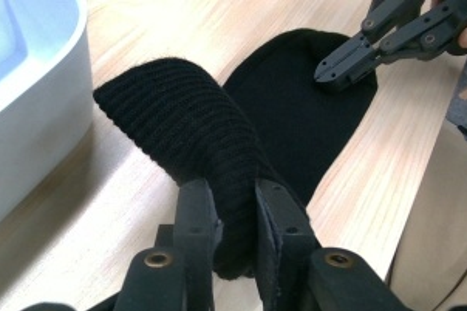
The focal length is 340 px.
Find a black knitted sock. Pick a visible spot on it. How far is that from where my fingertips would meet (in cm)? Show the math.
Where the fingertips would meet: pixel (226, 208), depth ~ 11.4 cm
Black knitted sock: pixel (305, 119), depth ~ 23.6 cm
Forward = object depth - fingertip depth = 23.6 - 11.4 = 12.2 cm
Right of the fingertips ~ 6.6 cm
Down from the fingertips ~ -5.4 cm
Straight-line distance = sqrt(forward**2 + right**2 + down**2) = sqrt(12.2**2 + 6.6**2 + (-5.4)**2) = 14.9 cm
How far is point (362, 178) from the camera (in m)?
0.23
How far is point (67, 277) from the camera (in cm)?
17.0
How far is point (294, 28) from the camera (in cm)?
27.1
